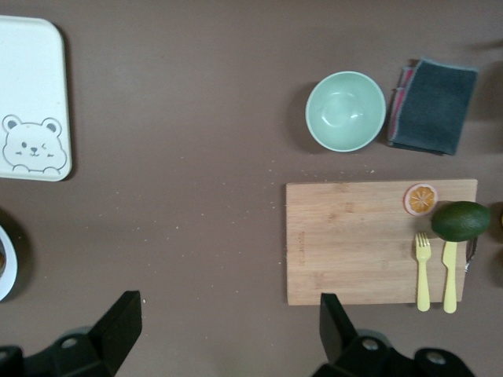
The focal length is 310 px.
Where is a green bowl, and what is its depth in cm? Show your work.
Pixel: (346, 105)
Edges: (345, 71), (345, 151)
Size in pixels = 151 - 71 = 80 px
True size: about 11.8 cm
Distance from the camera = focal length * true size / size in pixels = 310 * 11.8 / 80 = 45.7 cm
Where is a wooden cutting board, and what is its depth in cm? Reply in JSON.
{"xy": [351, 231], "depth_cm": 54.2}
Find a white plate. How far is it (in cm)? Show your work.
Pixel: (34, 104)
Edges: (35, 19), (35, 179)
Size in pixels = 179 - 19 = 160 px
True size: about 26.9 cm
Distance from the camera = focal length * true size / size in pixels = 310 * 26.9 / 160 = 52.1 cm
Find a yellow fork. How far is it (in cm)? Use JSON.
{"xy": [423, 250], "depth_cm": 53.5}
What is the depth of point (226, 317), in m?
0.608
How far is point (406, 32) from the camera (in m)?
0.479
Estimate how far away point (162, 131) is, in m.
0.528
